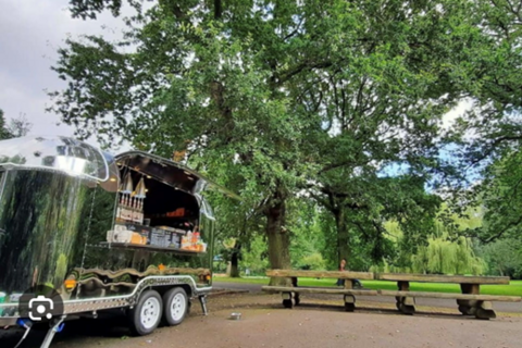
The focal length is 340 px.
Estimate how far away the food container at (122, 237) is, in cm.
561.7
